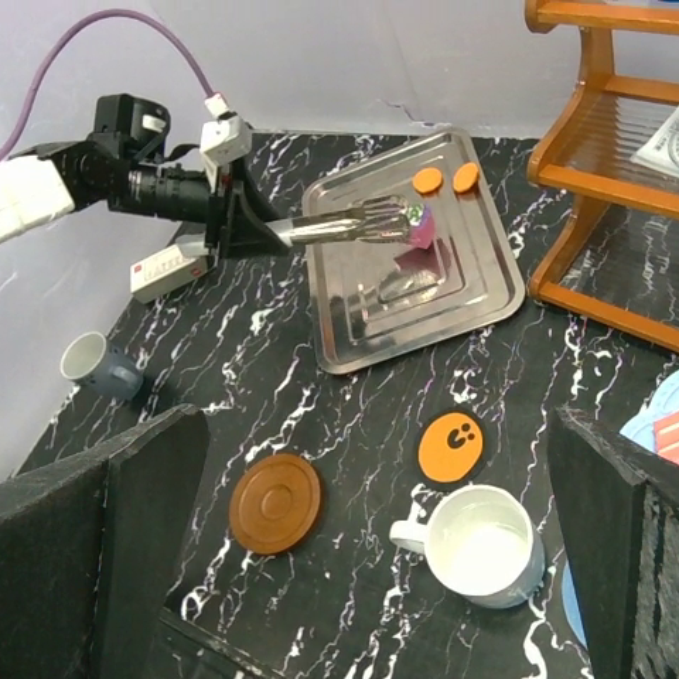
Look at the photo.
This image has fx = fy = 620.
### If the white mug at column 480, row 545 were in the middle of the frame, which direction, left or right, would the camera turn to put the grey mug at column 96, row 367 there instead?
left

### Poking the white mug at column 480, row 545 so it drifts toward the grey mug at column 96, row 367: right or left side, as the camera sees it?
right

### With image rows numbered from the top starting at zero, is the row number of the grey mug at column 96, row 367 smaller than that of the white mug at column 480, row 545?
yes

